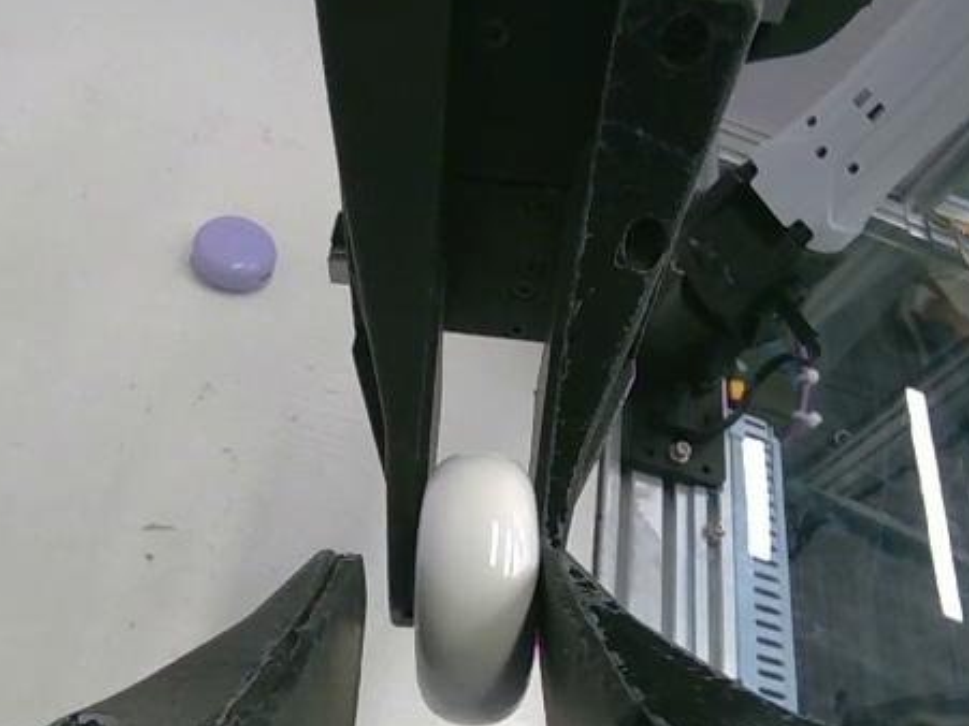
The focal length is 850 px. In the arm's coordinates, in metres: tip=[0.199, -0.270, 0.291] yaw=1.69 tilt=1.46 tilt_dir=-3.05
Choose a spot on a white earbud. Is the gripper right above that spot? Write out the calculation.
White earbud: at (478, 523)
Going straight down, the gripper lands at: (448, 570)
Offset right in the picture ≈ 0.000 m
Offset up in the picture ≈ 0.000 m
Picture right, in the arm's axes = (cos(yaw), sin(yaw)) = (cos(1.69), sin(1.69)) = (-0.119, 0.993)
Picture up, in the arm's axes = (-sin(yaw), cos(yaw)) = (-0.993, -0.119)
Move = offset right × picture right + offset up × picture up = 0.000 × (-0.119, 0.993) + 0.000 × (-0.993, -0.119) = (0.000, 0.000) m
Goal = tip + move = (0.199, -0.270) + (0.000, 0.000) = (0.199, -0.270) m
Length of the move = √(0.000² + 0.000²) = 0.000 m
Lined up (within 0.02 m)? 0.000 < 0.02, so yes
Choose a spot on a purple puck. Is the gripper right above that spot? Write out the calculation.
Purple puck: at (235, 250)
Going straight down, the gripper lands at: (448, 570)
Offset right in the picture ≈ -0.073 m
Offset up in the picture ≈ 0.311 m
Picture right, in the arm's axes = (cos(yaw), sin(yaw)) = (cos(1.69), sin(1.69)) = (-0.119, 0.993)
Picture up, in the arm's axes = (-sin(yaw), cos(yaw)) = (-0.993, -0.119)
Move = offset right × picture right + offset up × picture up = -0.073 × (-0.119, 0.993) + 0.311 × (-0.993, -0.119) = (-0.300, -0.109) m
Goal = tip + move = (0.199, -0.270) + (-0.300, -0.109) = (-0.101, -0.379) m
Length of the move = √((-0.300)² + (-0.109)²) = 0.319 m
Lined up (within 0.02 m)? 0.319 ≥ 0.02, so no
